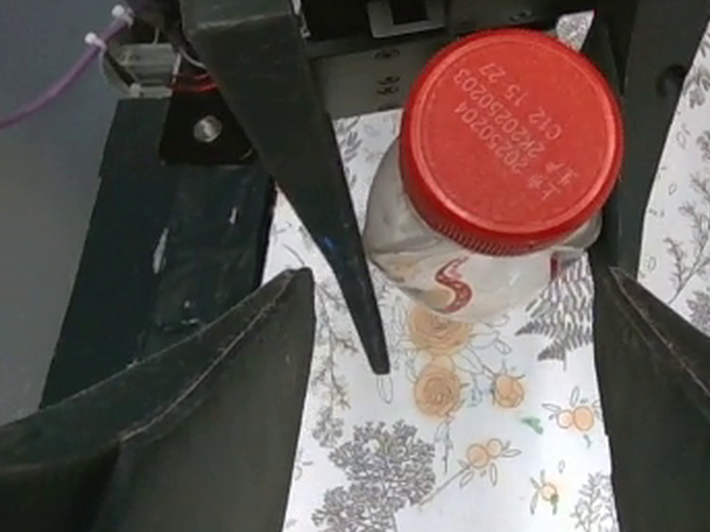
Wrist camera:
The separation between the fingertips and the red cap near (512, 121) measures 1.3 inches.
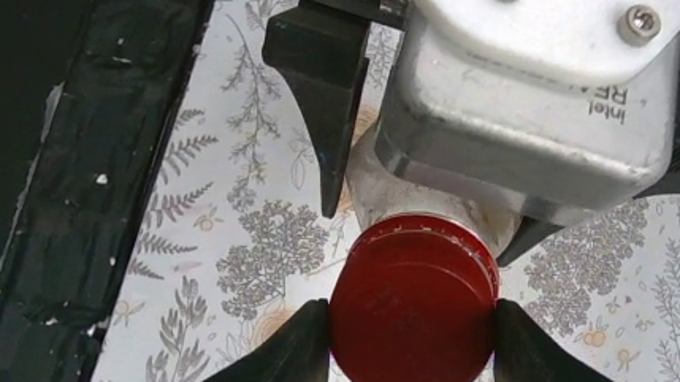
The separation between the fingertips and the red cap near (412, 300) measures 0.5 inches.
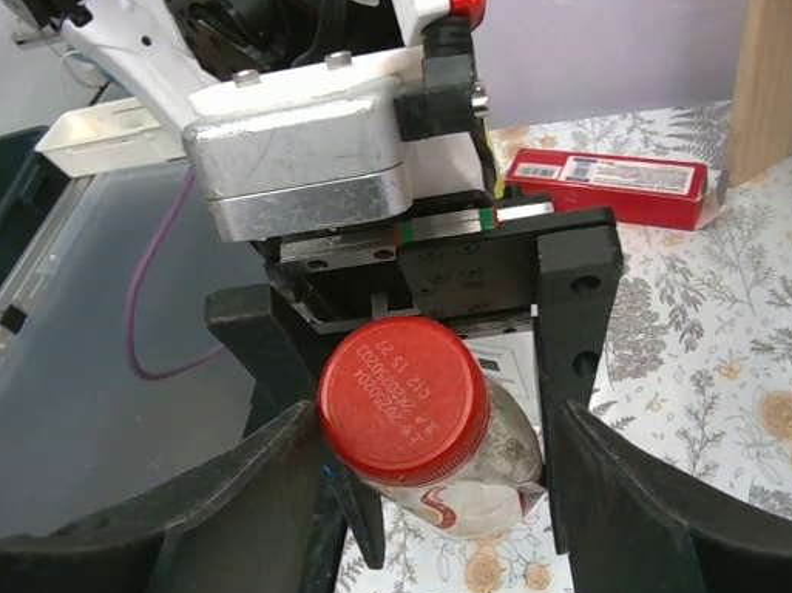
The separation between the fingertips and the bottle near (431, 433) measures 0.6 inches.
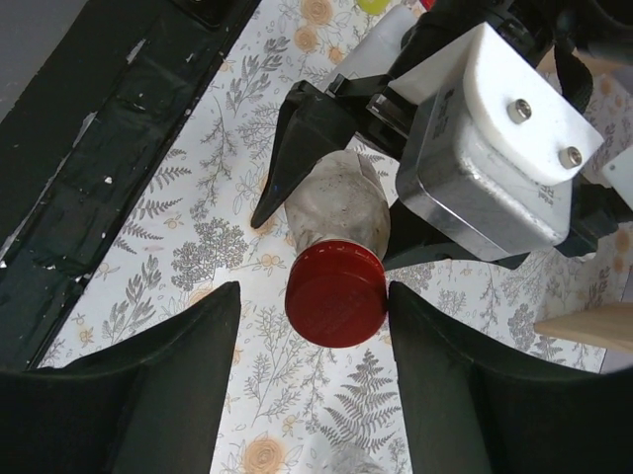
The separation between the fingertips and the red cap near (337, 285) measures 0.5 inches.
